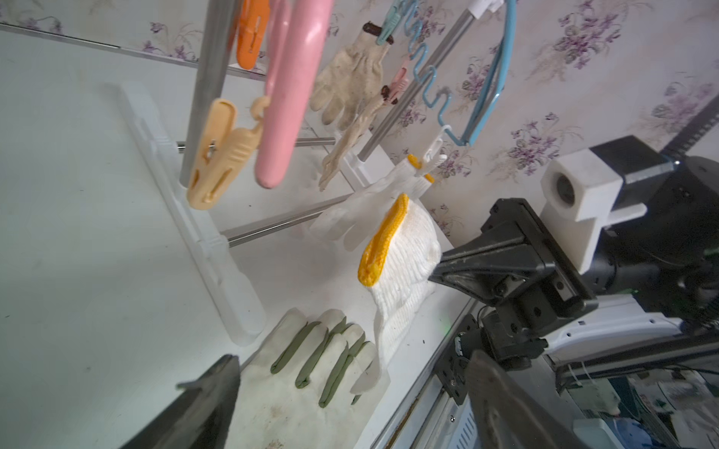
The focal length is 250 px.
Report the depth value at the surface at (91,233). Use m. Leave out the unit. 0.281
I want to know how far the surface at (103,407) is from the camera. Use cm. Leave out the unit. 22.3
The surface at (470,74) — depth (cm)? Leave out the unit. 70.6
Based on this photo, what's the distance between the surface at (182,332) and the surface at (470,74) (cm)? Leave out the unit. 82.7
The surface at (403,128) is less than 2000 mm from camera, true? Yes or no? yes
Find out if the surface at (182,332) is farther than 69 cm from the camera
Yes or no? no
